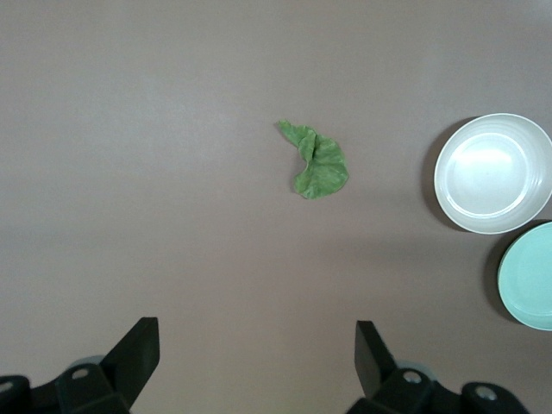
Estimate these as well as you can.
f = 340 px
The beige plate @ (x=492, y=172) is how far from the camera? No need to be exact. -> 56 centimeters
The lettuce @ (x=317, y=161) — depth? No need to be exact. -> 57 centimeters
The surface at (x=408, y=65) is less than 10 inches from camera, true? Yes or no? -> No
